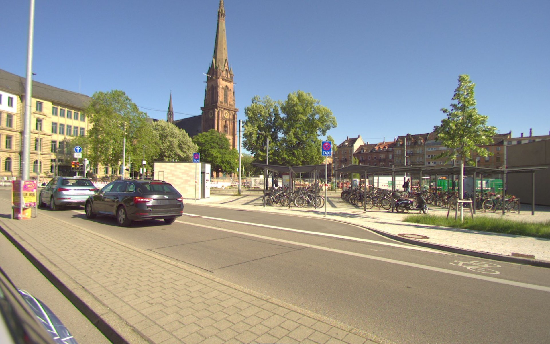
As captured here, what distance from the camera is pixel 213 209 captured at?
15048mm

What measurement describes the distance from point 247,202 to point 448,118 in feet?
45.8

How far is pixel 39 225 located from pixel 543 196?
28713 mm

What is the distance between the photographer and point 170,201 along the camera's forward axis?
9272mm

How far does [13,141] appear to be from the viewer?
6187cm

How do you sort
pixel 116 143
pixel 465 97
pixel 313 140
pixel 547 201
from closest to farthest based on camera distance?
pixel 465 97 < pixel 547 201 < pixel 313 140 < pixel 116 143

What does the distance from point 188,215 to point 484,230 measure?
37.3ft

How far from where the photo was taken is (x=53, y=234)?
690 centimetres

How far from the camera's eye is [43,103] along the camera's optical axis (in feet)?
217

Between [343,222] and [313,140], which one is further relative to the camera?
[313,140]

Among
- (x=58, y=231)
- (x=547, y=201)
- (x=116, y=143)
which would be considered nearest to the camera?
(x=58, y=231)

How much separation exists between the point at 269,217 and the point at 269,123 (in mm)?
59430

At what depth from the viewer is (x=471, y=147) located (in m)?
10.5

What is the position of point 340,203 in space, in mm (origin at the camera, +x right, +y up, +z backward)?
(5166, -2329, -21209)

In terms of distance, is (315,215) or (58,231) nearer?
(58,231)

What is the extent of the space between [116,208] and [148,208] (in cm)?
133

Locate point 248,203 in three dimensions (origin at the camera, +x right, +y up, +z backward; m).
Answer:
(-1.62, -2.27, -20.84)

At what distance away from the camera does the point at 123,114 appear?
6689cm

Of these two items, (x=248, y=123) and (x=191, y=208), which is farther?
(x=248, y=123)

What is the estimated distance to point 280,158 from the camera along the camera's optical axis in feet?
191

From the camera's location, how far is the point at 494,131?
11563mm

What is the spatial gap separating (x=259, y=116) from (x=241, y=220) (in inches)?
2334

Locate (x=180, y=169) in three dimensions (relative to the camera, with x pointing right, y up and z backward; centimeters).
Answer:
(-699, 8, -2224)
